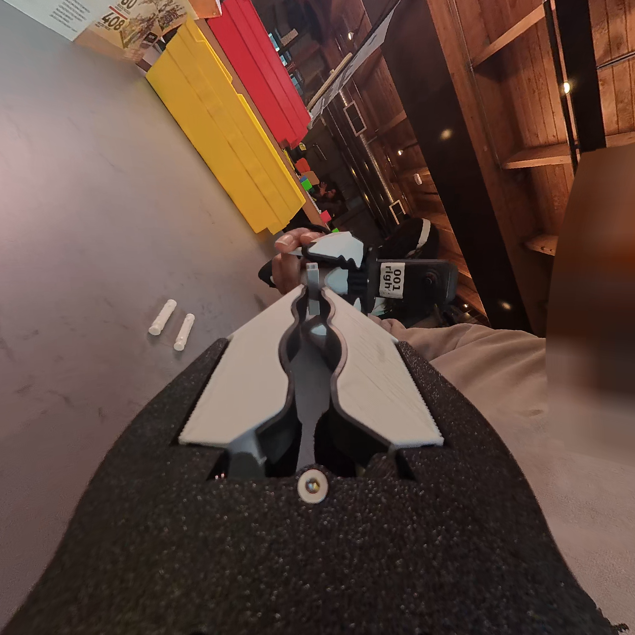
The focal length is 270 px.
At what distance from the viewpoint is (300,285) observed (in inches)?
5.18

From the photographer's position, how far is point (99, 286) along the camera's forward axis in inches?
5.65

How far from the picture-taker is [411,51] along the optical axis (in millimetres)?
3114

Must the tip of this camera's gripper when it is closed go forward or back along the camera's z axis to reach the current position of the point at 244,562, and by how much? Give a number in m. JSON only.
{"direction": "back", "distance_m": 0.110}

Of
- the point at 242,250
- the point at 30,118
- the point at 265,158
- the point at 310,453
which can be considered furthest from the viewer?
the point at 265,158

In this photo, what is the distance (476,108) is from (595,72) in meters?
1.43

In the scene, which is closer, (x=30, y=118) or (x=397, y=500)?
(x=397, y=500)

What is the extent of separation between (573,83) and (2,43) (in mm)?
3448

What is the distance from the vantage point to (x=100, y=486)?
0.06 m

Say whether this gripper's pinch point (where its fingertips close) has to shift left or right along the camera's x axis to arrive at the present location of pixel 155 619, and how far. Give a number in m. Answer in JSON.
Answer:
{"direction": "left", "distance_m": 0.023}

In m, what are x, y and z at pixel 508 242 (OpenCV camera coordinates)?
(2.879, -1.136, 4.023)

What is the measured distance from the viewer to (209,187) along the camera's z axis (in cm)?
39.1

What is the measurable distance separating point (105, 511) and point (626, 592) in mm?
312

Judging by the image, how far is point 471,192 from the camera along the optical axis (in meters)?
3.78

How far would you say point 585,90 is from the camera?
2.15 meters

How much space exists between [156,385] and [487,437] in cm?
15.0

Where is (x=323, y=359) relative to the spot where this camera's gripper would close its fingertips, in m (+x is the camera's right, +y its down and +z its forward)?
(0.010, 0.085, 0.296)

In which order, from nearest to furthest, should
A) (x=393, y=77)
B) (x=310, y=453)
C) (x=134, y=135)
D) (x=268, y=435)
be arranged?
(x=268, y=435) → (x=310, y=453) → (x=134, y=135) → (x=393, y=77)

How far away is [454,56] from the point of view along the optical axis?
121.87 inches

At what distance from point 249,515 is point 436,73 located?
4526mm

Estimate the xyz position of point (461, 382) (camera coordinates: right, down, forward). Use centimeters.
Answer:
(19.8, 8.9, 36.6)

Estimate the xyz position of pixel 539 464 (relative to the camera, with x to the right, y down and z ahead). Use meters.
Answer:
(0.210, 0.139, 0.252)

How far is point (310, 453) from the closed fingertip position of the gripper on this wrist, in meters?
0.17

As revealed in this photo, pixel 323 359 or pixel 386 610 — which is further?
pixel 323 359

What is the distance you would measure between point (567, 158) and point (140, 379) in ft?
13.18

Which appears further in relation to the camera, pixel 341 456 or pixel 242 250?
pixel 242 250

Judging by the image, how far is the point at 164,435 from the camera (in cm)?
6.5
